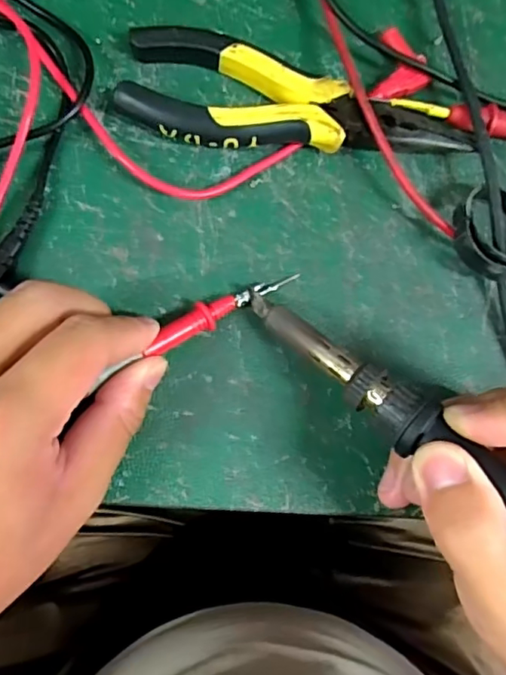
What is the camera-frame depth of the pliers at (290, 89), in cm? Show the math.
Opposite edges: (132, 54), (473, 148)
Physical size parallel to the image plane ≈ 15.6 cm
Size in the image = √((473 − 132)² + (148 − 54)²) = 354 px
Focal length ≈ 560 px
Depth = focal length × physical size / size in the image = 560 × 15.6 / 354 = 24.7 cm
